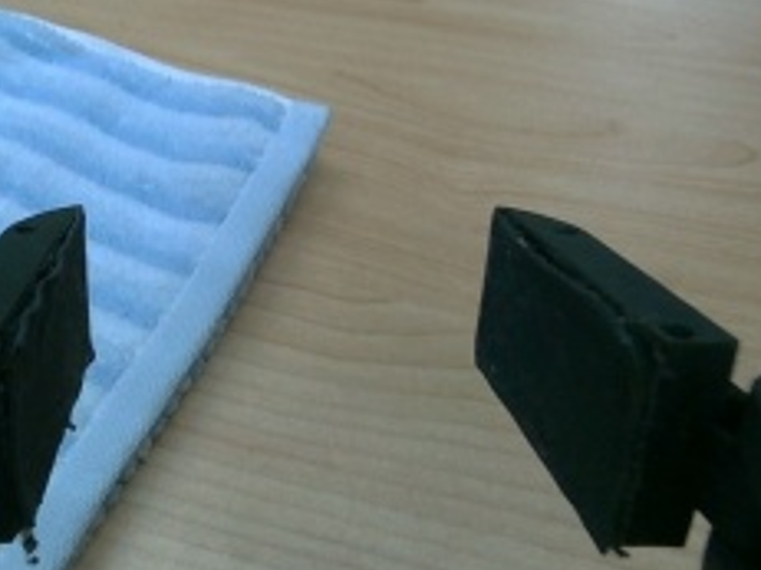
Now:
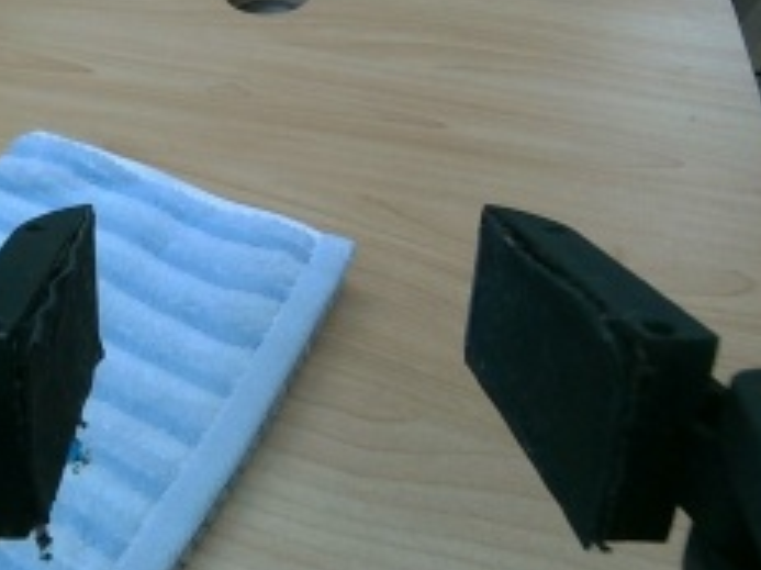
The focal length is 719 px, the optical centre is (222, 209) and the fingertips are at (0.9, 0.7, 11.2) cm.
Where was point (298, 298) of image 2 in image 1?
[267, 168]
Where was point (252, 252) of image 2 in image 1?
[214, 122]
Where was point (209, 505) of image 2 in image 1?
[169, 395]
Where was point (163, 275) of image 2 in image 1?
[113, 151]
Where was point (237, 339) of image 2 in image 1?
[198, 214]
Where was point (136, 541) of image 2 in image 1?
[86, 434]
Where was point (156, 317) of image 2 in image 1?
[106, 195]
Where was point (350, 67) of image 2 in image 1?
out of view
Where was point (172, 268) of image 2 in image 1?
[124, 144]
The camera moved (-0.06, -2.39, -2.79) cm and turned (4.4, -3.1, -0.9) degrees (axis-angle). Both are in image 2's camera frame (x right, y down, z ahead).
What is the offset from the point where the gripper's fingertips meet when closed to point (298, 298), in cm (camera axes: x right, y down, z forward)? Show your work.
In image 1: (267, 168)
Lens distortion: small
Corrected for the turn = (267, 168) rotated by (-4.4, 3.1, 0.9) degrees = (306, 224)
Shift in y = 224 - 298 = -74 px
Pixels from centre = 224 - 209 = 15 px
Depth = (focal length × move down - pixels from centre × move ahead) / shift = (719 × (-2.39) - 15 × (-2.79)) / (-74) = (-1718.41 - (-41.85)) / (-74) = -1676.56 / (-74) = 22.7 cm
Right of the camera = (x - centre x) × depth / focal length = (298 - 222) × 22.7 / 719 = 2.4 cm
Down from the camera = (y - centre y) × depth / focal length = (298 - 209) × 22.7 / 719 = 2.8 cm
Offset = (right, down, depth) - fingertips = (2.4, 2.8, 22.7) - (0.9, 0.7, 11.2) = (1.5, 2.1, 11.5) cm
Would closing now pinch that exact spot? no
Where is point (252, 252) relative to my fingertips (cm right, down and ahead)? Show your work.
In image 1: (214, 122)
Lens distortion: small
Corrected for the turn = (214, 122) rotated by (-4.4, 3.1, 0.9) degrees = (254, 178)
Shift in y = 178 - 252 = -74 px
Pixels from centre = 178 - 209 = -31 px
Depth = (focal length × move down - pixels from centre × move ahead) / shift = (719 × (-2.39) - (-31) × (-2.79)) / (-74) = (-1718.41 - 86.49) / (-74) = -1804.9 / (-74) = 24.4 cm
Right of the camera = (x - centre x) × depth / focal length = (252 - 222) × 24.4 / 719 = 1.0 cm
Down from the camera = (y - centre y) × depth / focal length = (252 - 209) × 24.4 / 719 = 1.5 cm
Offset = (right, down, depth) - fingertips = (1.0, 1.5, 24.4) - (0.9, 0.7, 11.2) = (0.1, 0.8, 13.2) cm
Would closing now pinch that exact spot? no
